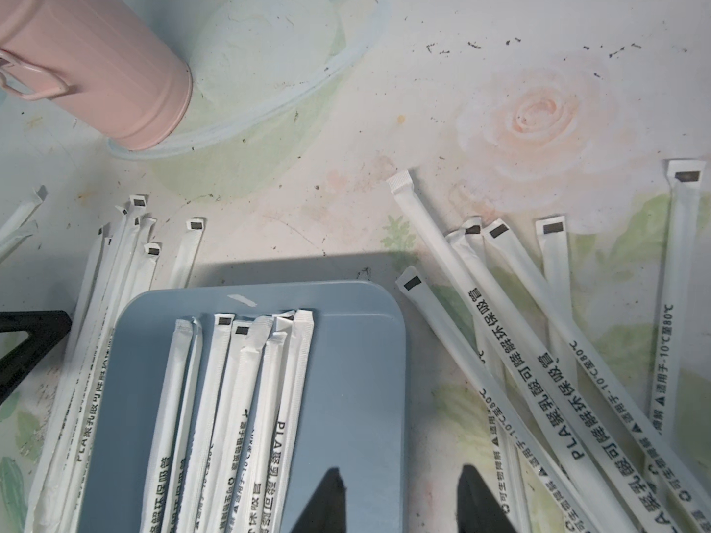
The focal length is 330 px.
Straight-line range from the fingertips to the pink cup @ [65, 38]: 319 millimeters.
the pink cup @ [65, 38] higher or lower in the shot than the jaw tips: Higher.
